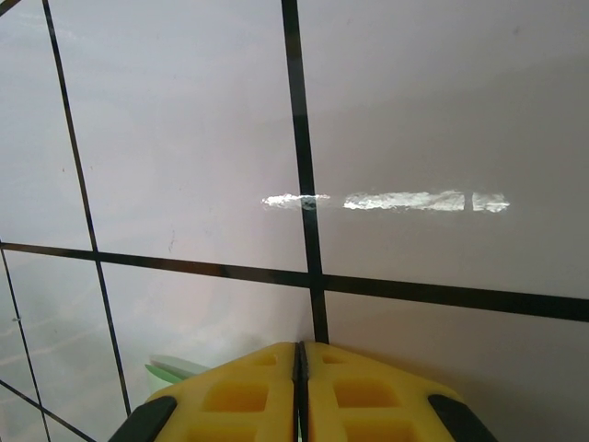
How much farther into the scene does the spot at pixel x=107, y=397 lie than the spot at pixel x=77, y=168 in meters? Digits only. 0.026
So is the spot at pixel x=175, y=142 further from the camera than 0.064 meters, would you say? Yes
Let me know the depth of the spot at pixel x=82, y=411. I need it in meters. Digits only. 0.182
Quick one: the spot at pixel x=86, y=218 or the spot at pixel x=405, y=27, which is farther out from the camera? spot at pixel x=86, y=218
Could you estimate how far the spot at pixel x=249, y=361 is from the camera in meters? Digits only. 0.077
